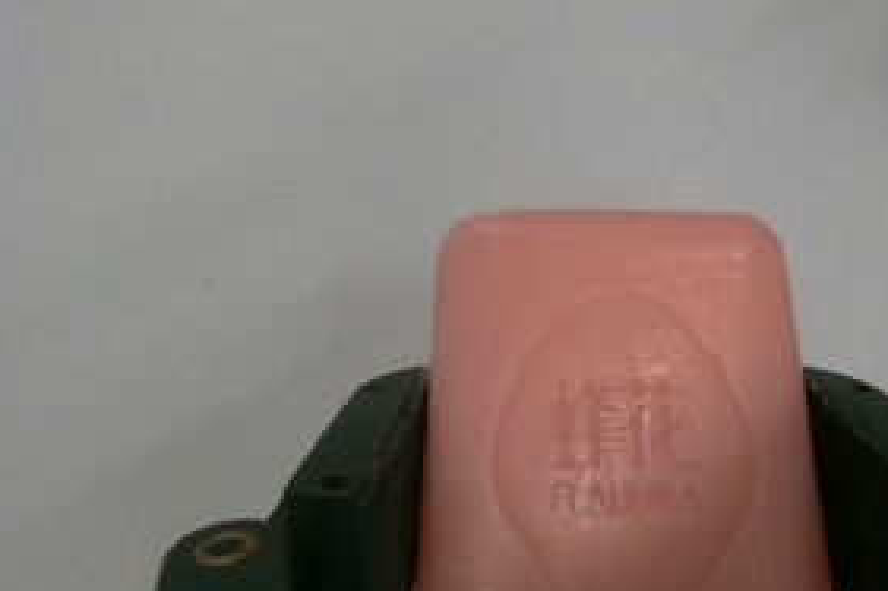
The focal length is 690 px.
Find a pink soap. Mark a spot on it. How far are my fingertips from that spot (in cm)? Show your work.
Where the fingertips would meet: pixel (595, 425), depth ≈ 11.4 cm
Pink soap: pixel (627, 488), depth ≈ 7.6 cm
Ahead = object depth - fingertip depth = 7.6 - 11.4 = -3.8 cm
Right of the fingertips ≈ 0.0 cm
Down from the fingertips ≈ 0.5 cm
Distance = √(ahead² + right² + down²) = √((-3.8)² + 0.0² + 0.5²) = 3.8 cm
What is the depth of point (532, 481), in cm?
7.6
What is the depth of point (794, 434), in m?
0.08
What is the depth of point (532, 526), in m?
0.07
